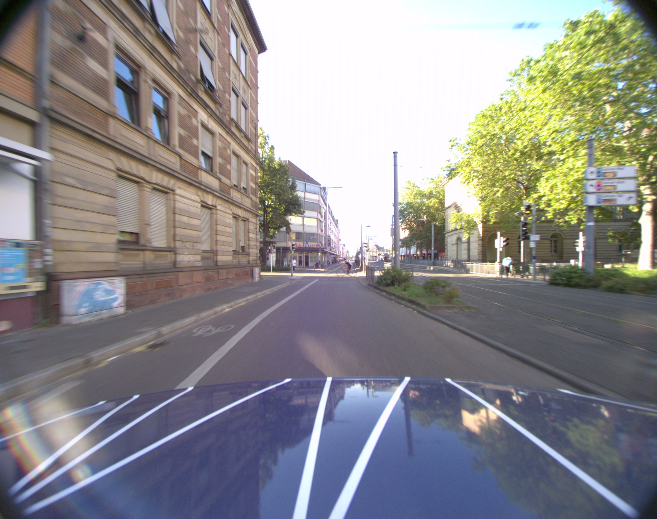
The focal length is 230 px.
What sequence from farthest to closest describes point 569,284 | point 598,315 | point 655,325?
point 569,284 > point 598,315 > point 655,325

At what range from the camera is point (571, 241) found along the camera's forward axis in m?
31.0

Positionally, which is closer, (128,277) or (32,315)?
(32,315)

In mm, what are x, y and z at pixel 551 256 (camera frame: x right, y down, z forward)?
(30485, -763, 31646)

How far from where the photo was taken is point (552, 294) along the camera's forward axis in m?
10.4

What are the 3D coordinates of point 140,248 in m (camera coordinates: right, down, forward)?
(-6.20, -0.45, 7.55)

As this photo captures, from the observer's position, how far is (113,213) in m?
6.72

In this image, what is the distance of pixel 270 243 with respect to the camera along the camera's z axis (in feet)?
112

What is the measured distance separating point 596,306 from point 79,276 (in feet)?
51.0

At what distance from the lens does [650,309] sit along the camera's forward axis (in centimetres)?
734

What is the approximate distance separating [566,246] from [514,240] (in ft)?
22.3

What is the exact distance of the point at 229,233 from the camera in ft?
41.6

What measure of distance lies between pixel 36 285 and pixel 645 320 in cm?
1437

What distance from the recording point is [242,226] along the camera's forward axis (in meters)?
14.9

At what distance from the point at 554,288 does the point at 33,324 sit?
18075 mm

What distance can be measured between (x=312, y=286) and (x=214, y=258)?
5.62 meters

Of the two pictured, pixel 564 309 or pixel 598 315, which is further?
pixel 564 309

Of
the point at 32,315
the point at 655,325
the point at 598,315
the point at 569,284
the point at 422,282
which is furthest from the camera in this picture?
the point at 422,282

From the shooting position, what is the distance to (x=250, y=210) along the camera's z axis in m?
14.8

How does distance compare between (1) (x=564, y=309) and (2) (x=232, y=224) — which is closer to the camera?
(1) (x=564, y=309)

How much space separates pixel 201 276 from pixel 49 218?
5.30m

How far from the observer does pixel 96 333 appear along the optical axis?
202 inches

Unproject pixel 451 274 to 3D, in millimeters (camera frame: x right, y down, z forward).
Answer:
(12226, 1217, 23247)
